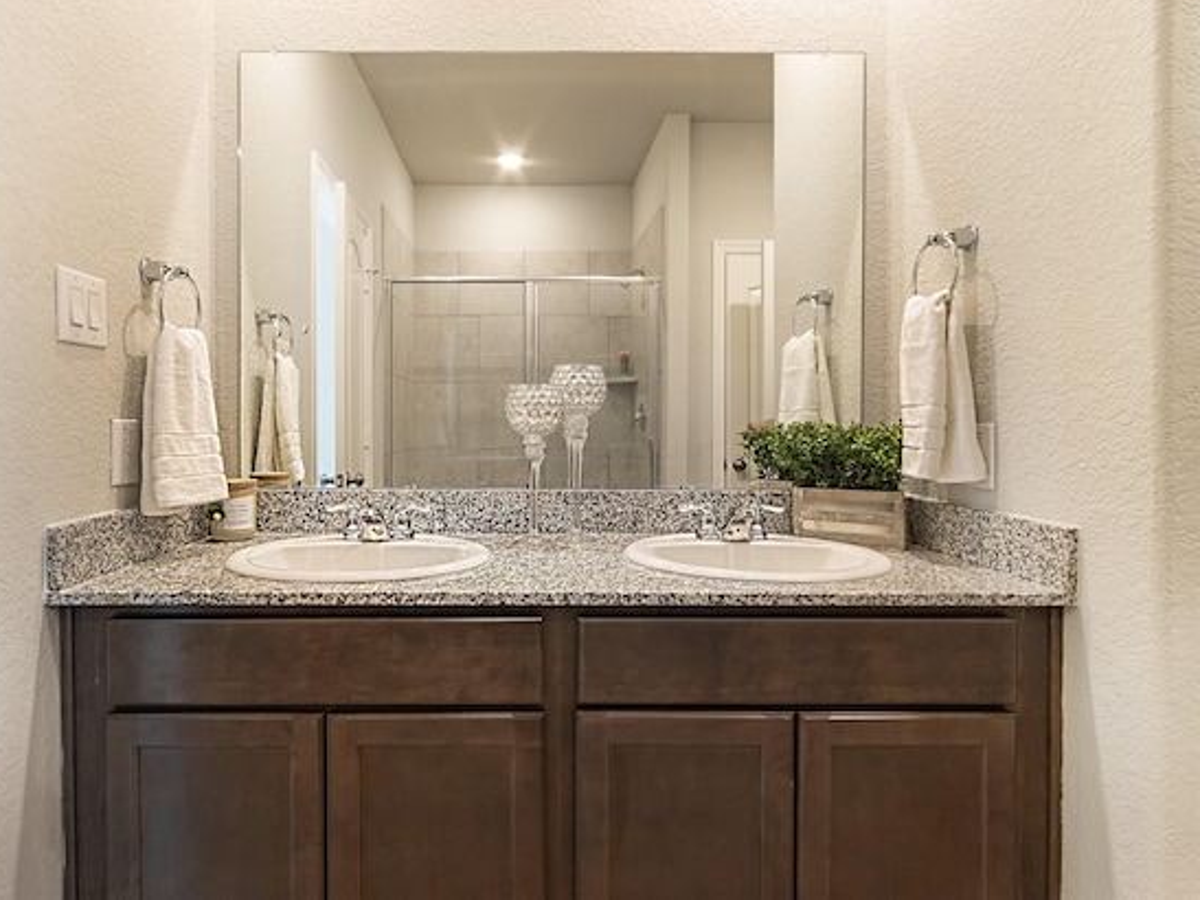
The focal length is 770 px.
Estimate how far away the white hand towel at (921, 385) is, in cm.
152.6
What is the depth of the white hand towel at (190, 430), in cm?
150.1
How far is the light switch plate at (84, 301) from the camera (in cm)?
133.9
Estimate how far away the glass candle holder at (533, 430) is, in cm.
187.0
